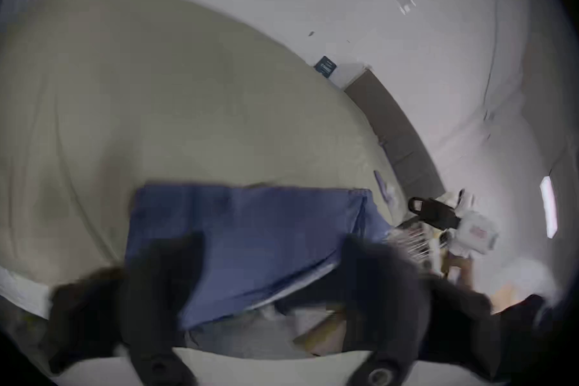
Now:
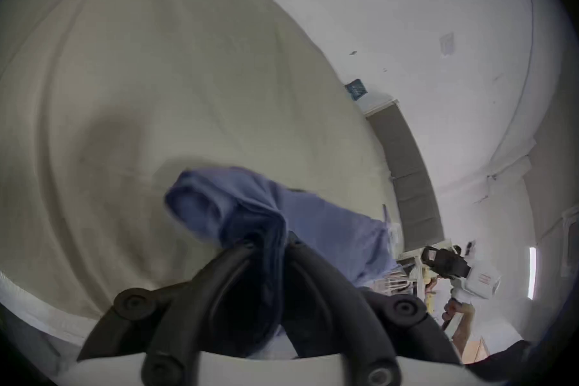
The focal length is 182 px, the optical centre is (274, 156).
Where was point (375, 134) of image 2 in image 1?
[355, 105]
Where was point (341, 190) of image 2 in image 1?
[315, 169]
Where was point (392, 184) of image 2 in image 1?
[382, 149]
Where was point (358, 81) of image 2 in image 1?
[325, 58]
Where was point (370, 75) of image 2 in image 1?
[336, 49]
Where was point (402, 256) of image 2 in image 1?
[407, 216]
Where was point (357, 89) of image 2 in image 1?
[327, 66]
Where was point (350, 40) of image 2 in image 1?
[308, 22]
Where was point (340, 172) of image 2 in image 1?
[313, 153]
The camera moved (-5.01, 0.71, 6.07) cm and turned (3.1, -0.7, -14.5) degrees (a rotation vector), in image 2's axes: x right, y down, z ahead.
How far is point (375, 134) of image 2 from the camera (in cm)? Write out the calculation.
Same point in image 1: (355, 105)
Lens distortion: too large to triangulate
Estimated depth ≈ 128.6 cm
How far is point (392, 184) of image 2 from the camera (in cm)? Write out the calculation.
Same point in image 1: (382, 149)
Lens distortion: too large to triangulate
Estimated depth ≈ 103.1 cm
